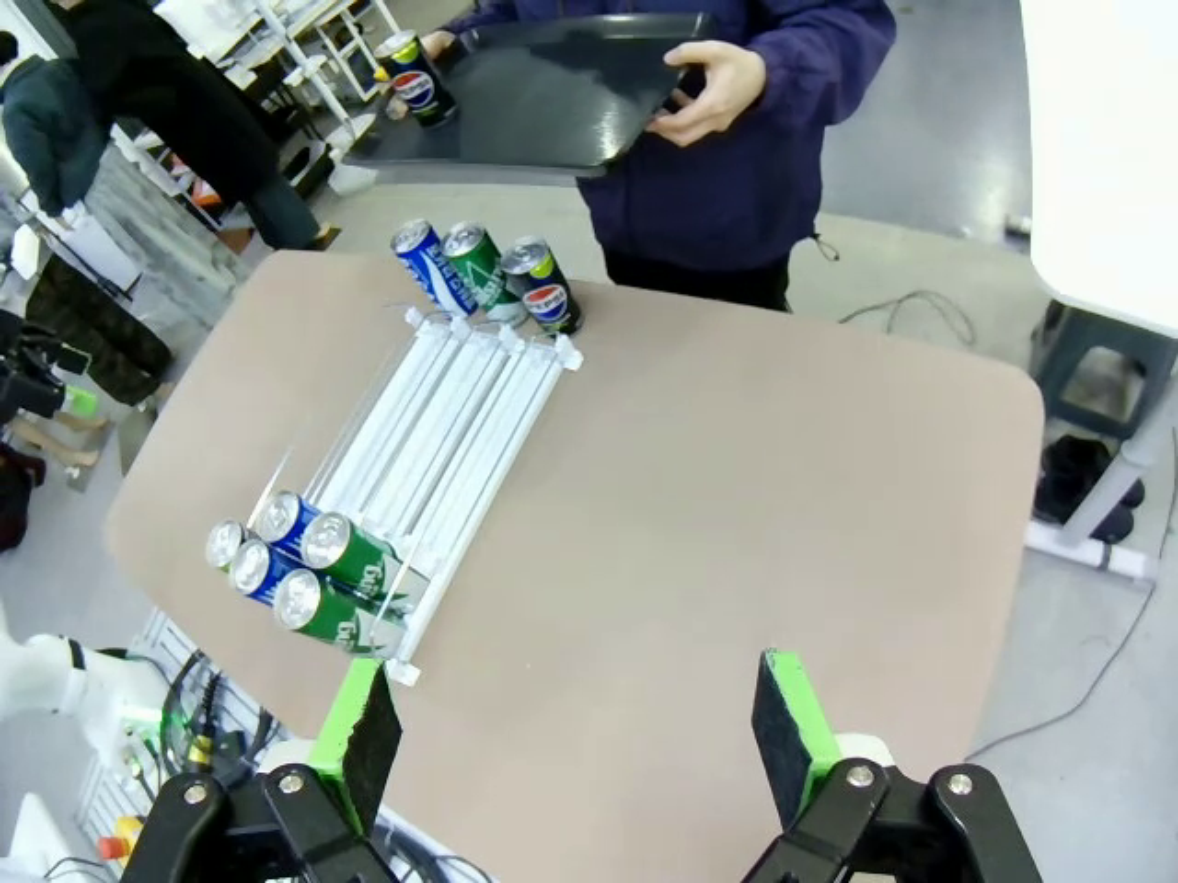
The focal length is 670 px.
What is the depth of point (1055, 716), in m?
1.069
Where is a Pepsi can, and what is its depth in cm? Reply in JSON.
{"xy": [529, 265], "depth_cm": 64.3}
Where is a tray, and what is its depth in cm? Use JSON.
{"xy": [591, 91], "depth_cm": 54.0}
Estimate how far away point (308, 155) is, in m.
2.800
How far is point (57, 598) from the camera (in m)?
2.283
